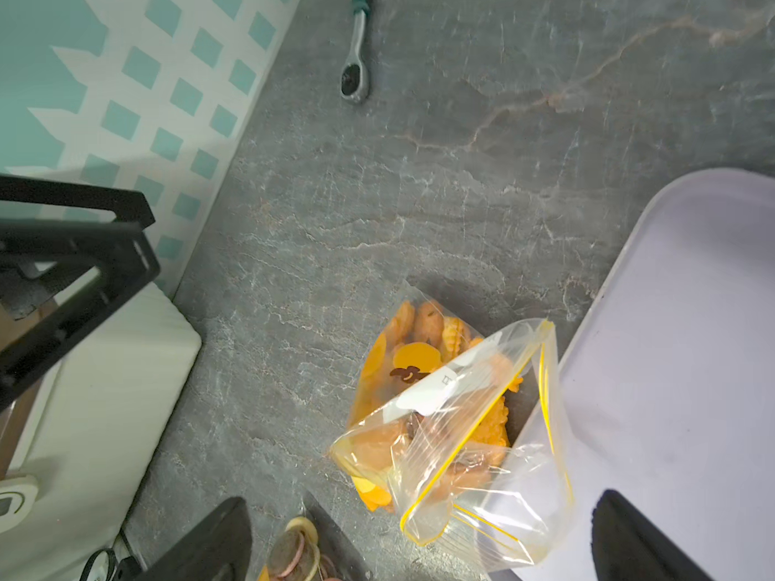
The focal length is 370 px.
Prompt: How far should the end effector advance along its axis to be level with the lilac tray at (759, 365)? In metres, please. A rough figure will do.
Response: Around 0.11 metres

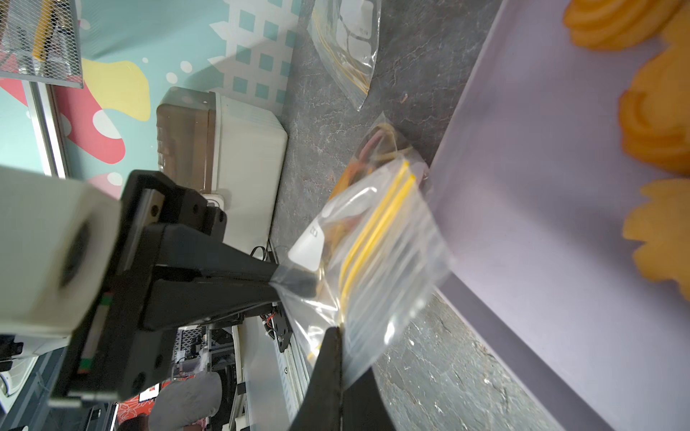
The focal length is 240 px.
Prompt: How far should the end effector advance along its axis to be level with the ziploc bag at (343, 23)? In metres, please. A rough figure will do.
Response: Around 0.23 metres

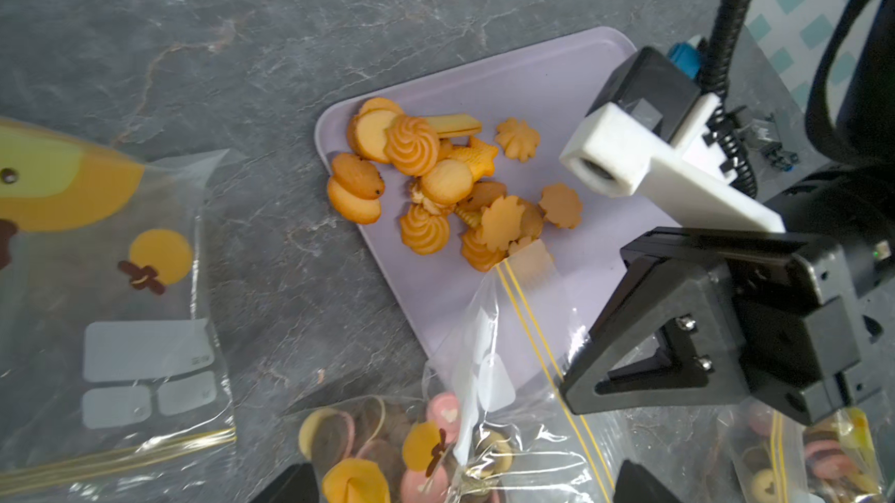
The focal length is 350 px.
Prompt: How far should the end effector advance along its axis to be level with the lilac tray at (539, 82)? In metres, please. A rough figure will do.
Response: Around 0.35 metres

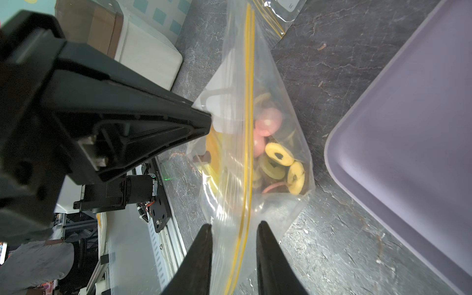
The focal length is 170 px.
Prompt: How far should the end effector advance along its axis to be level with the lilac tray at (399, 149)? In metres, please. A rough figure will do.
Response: Around 0.06 metres

